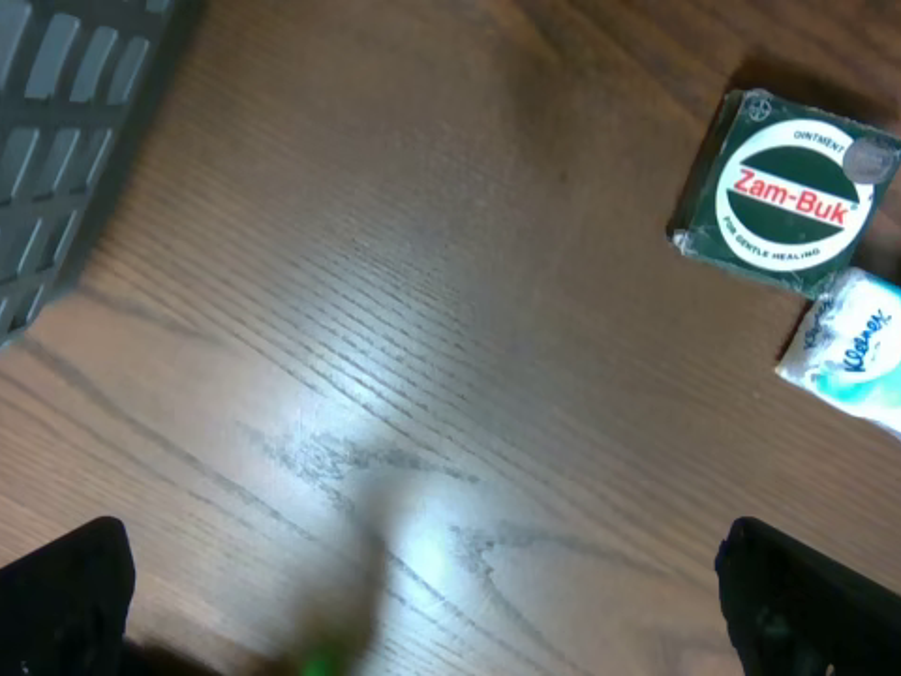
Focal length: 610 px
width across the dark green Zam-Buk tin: 0.065 meters
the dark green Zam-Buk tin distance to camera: 0.226 meters
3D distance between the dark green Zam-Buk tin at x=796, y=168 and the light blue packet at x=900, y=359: 0.085 meters
